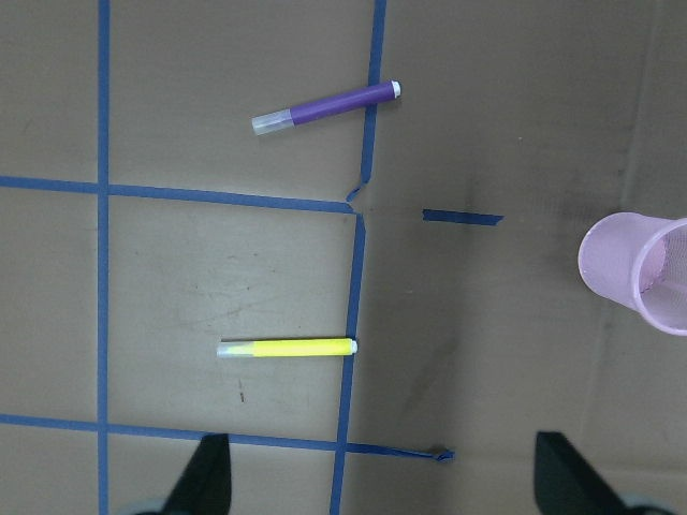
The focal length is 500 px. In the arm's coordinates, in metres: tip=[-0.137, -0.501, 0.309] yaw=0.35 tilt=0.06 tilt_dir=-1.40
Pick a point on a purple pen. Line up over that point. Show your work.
Purple pen: pixel (325, 107)
Spot straight below the gripper: (363, 265)
Offset right in the image: about -0.033 m
Offset up in the image: about 0.143 m
Image right, in the arm's axes = (cos(yaw), sin(yaw)) = (cos(0.35), sin(0.35)) = (0.939, 0.343)
Image up, in the arm's axes = (-sin(yaw), cos(yaw)) = (-0.343, 0.939)
Move = offset right * image right + offset up * image up = -0.033 * (0.939, 0.343) + 0.143 * (-0.343, 0.939) = (-0.080, 0.123) m
New position = tip + move = (-0.137, -0.501) + (-0.080, 0.123) = (-0.217, -0.378) m
Distance to move = sqrt((-0.080)^2 + 0.123^2) = 0.147 m
Lined up to begin with (within 0.02 m)? 0.147 >= 0.02, so no
